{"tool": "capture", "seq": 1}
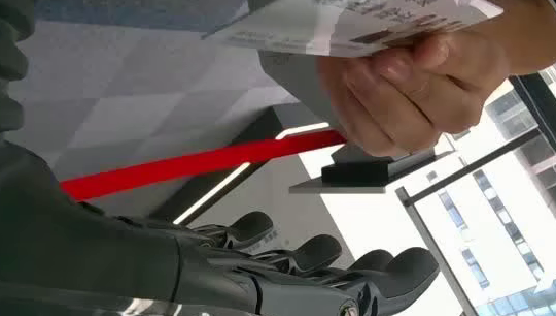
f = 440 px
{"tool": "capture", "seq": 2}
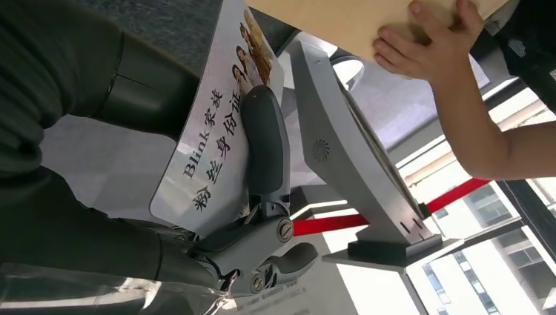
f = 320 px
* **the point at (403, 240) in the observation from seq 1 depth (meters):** 3.7
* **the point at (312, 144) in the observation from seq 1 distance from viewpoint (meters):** 1.2
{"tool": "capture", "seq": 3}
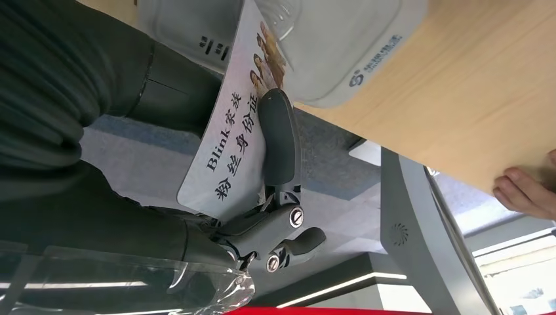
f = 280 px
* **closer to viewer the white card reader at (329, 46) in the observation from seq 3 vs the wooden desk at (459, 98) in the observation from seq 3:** white card reader
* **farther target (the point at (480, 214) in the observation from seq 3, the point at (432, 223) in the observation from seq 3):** point at (480, 214) in the observation from seq 3
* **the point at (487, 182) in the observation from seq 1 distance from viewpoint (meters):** 3.6
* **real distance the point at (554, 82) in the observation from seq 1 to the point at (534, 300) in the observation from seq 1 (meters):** 1.8
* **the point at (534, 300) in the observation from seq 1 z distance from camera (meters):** 3.5
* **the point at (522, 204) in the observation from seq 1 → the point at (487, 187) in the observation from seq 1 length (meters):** 0.3
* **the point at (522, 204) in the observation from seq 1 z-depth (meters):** 3.5
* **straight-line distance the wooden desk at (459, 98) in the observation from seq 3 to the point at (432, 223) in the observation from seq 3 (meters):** 1.1
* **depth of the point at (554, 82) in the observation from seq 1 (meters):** 3.0
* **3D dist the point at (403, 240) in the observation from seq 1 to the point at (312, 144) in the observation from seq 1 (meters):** 2.7
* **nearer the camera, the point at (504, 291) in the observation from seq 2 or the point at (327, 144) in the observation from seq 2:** point at (327, 144) in the observation from seq 2
